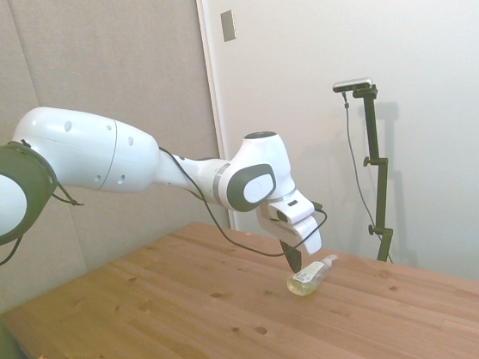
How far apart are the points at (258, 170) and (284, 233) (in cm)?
18.7
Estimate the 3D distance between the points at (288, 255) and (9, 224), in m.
0.571
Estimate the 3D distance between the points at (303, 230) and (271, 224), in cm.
12.9
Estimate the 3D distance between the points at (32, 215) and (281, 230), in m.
0.494
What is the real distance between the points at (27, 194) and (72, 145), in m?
0.091
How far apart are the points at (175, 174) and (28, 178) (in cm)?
30.0
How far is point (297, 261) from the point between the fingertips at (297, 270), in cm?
3.5
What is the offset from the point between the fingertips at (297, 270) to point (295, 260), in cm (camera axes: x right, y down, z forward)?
-0.8, -2.9, -2.8
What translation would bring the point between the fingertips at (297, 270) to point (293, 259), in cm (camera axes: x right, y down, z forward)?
-1.3, -3.2, -3.3
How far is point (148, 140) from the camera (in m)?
0.500
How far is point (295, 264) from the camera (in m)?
0.784
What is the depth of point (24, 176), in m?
0.365
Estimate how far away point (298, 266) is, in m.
0.794
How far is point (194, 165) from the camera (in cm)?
68.5
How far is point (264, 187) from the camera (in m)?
0.631
